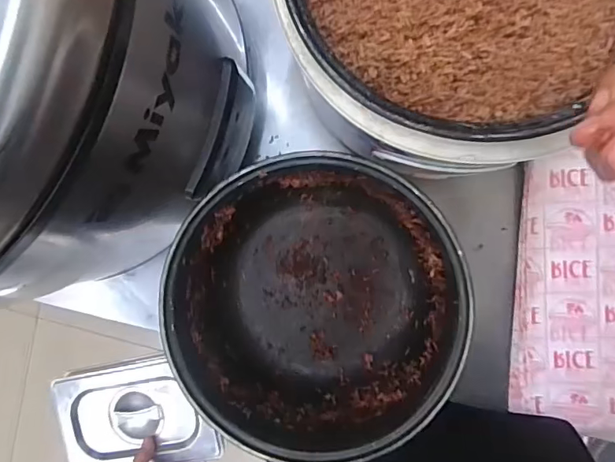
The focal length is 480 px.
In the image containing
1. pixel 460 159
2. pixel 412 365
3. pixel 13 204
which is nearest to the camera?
pixel 13 204

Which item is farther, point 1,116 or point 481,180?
point 481,180

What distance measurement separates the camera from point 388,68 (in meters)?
0.317

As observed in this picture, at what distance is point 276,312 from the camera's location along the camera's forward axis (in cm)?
49.4

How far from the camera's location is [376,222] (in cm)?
48.8

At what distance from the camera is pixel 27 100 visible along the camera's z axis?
0.164 m

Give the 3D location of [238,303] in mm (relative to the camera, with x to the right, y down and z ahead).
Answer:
(-71, 74, 487)

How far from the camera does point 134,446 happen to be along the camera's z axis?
0.519 meters

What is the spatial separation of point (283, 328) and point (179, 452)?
183 mm

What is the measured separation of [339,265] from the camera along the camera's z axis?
1.621 ft

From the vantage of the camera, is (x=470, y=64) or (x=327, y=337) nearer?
(x=470, y=64)

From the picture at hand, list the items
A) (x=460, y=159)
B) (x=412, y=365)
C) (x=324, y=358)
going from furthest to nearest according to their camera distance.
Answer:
(x=324, y=358), (x=412, y=365), (x=460, y=159)

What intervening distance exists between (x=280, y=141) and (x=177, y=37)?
0.247 m

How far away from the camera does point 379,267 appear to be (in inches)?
19.32

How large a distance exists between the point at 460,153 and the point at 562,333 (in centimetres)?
28.1

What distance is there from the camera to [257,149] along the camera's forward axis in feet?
1.621

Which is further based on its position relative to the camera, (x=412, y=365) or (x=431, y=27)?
(x=412, y=365)

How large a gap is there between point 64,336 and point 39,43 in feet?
5.444

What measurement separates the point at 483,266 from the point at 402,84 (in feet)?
0.783

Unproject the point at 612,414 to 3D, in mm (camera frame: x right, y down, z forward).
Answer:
(287, 173, 473)

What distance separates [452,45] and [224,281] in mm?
295

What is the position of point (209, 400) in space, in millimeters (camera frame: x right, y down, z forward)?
(-81, 138, 389)

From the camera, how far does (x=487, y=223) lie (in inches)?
18.95
